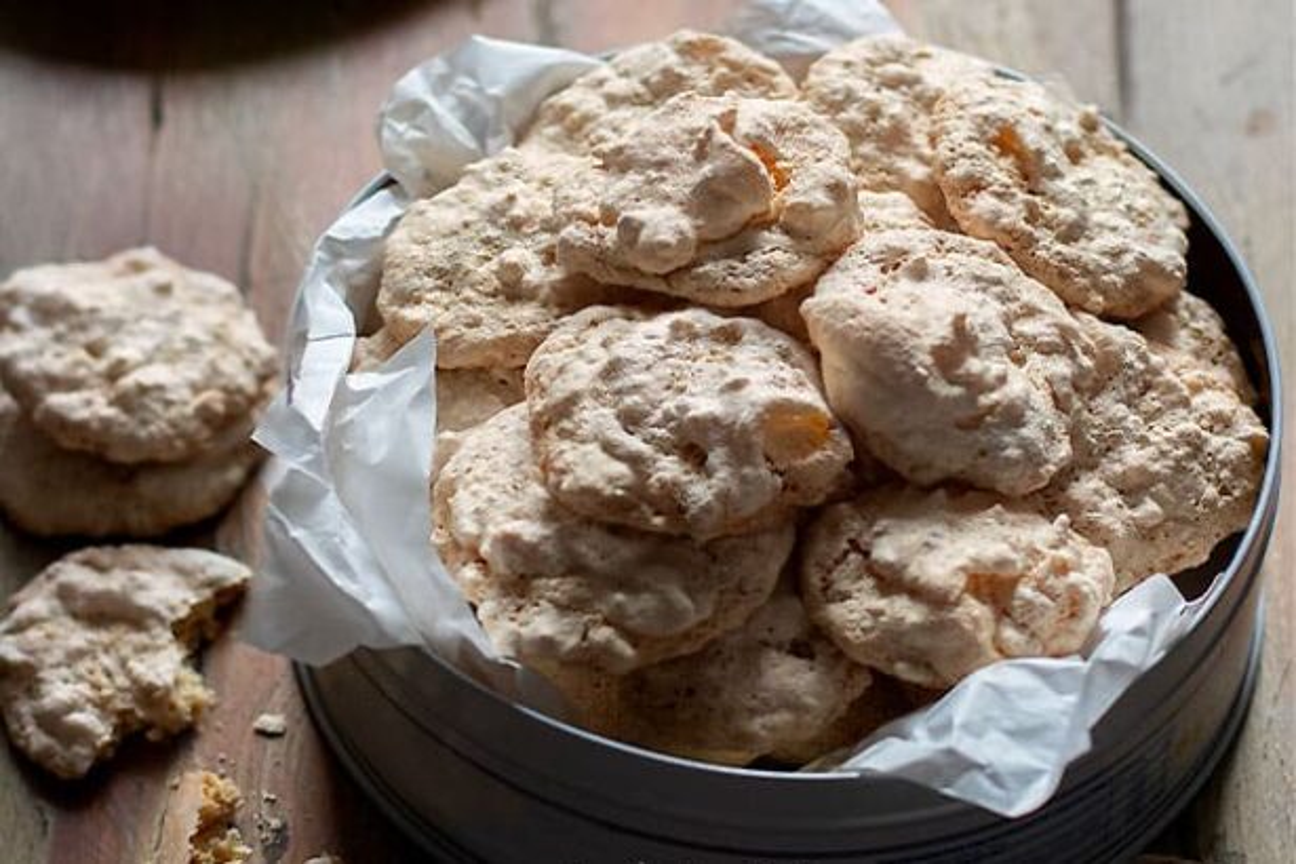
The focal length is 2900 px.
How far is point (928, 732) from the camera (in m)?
0.55
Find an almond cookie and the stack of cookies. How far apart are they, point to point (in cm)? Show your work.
Almond cookie: pixel (582, 565), depth ≈ 55.7 cm
Stack of cookies: pixel (812, 386), depth ≈ 56.8 cm
Gap in the image plane ≈ 5.7 cm
Depth gap = 56.8 - 55.7 = 1.1 cm
Distance = √(gap in the image plane² + depth gap²) = √(5.7² + 1.1²) = 5.8 cm
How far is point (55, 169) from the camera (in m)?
0.76
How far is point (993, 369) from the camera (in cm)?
56.5
